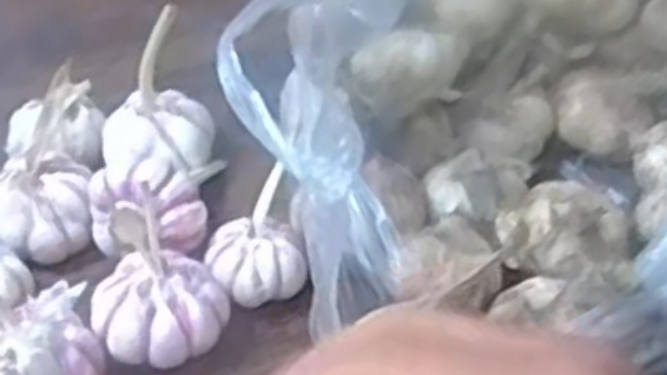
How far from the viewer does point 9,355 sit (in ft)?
1.453

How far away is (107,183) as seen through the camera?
1.671ft

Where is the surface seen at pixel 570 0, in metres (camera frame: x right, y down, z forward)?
(0.108, -0.085, 0.537)

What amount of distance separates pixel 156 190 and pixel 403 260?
114 mm

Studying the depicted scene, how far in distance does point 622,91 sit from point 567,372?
325mm

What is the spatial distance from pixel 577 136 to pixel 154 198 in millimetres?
208

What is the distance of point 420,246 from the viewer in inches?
18.83

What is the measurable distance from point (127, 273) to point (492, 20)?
201 mm

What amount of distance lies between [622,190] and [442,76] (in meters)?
0.118

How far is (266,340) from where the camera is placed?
500 mm

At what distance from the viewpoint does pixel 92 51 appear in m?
0.672

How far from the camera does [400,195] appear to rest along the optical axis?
51.2 centimetres

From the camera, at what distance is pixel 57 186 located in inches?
20.87

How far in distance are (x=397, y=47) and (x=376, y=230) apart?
0.269 feet

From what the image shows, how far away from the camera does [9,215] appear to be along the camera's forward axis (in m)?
0.527

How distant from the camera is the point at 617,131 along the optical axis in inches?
22.07

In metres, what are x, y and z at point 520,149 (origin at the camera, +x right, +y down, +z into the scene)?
(0.089, -0.018, 0.563)

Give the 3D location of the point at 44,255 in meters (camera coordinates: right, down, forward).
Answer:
(-0.136, 0.032, 0.532)
